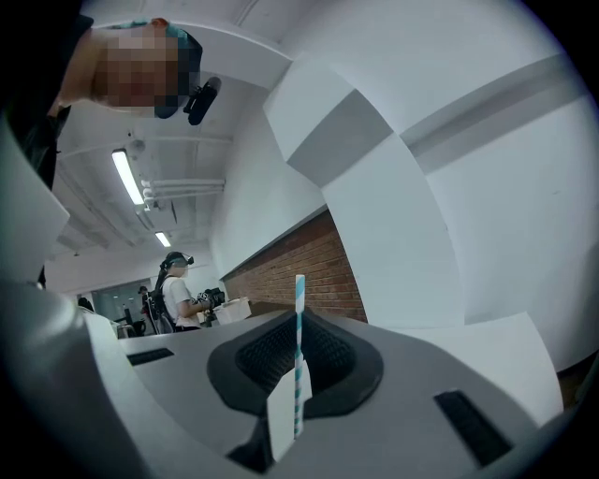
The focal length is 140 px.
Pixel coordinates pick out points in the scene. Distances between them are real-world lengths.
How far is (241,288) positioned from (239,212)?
6.047ft

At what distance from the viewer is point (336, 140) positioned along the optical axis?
1.492 feet

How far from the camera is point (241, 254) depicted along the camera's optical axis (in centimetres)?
187.2

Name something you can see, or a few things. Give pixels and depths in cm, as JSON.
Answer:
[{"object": "straw", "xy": [299, 295], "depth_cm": 11.0}]

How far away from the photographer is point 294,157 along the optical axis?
0.552 metres

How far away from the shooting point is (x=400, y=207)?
41.6 centimetres

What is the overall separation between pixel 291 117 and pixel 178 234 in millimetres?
4684

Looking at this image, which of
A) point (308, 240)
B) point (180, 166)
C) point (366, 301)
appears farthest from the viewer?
point (180, 166)

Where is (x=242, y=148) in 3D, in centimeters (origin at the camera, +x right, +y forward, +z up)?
(-66.9, 138.1, 103.7)

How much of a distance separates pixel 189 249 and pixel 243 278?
126.66 inches

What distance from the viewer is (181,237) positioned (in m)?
3.650

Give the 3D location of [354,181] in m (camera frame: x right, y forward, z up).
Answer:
(0.212, 0.526, 0.230)

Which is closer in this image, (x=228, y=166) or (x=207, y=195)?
(x=228, y=166)

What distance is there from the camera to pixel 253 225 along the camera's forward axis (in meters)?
1.425

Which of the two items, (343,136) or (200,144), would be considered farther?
(200,144)

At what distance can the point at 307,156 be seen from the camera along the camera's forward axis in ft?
1.760

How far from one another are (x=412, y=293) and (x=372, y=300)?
0.170 meters

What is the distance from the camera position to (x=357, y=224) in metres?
0.551
